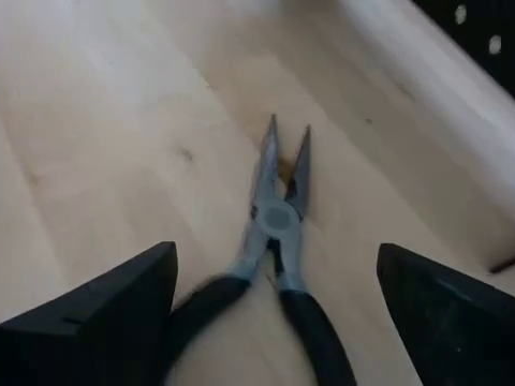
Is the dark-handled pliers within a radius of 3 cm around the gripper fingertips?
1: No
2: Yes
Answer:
2
